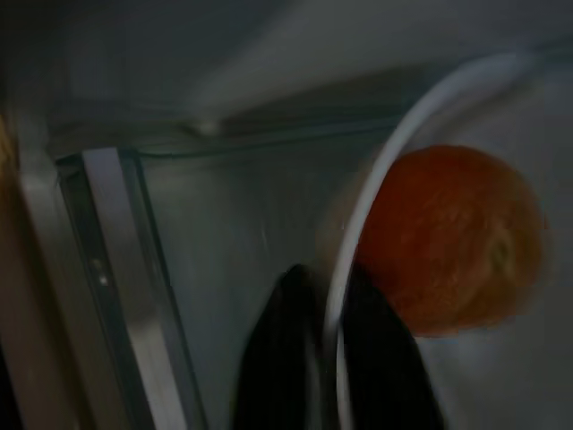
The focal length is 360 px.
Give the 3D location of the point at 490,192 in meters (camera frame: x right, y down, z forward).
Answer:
(0.056, -0.005, 0.100)

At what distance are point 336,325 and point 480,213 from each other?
0.052 meters

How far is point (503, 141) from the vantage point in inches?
5.09

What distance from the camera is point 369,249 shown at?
0.098 meters

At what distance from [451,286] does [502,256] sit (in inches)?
0.69

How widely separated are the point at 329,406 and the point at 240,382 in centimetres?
2.3

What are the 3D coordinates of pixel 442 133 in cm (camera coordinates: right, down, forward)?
(5.1, -2.5, 11.7)

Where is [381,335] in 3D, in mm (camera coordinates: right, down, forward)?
(19, 25, 74)

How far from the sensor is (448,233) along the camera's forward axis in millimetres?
97

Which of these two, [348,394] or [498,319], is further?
[498,319]

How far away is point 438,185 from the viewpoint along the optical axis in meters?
0.098

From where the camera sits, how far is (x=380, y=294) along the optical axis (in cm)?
8.1

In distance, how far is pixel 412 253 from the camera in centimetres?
9.7

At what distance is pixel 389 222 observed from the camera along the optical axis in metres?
0.098

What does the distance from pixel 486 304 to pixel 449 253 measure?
0.020 m

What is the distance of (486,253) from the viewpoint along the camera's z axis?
9.9 centimetres

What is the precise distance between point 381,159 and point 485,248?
0.123ft

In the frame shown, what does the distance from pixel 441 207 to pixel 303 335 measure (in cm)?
5.2

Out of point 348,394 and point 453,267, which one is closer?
point 348,394

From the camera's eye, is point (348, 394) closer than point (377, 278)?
Yes

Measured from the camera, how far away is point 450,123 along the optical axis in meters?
0.118
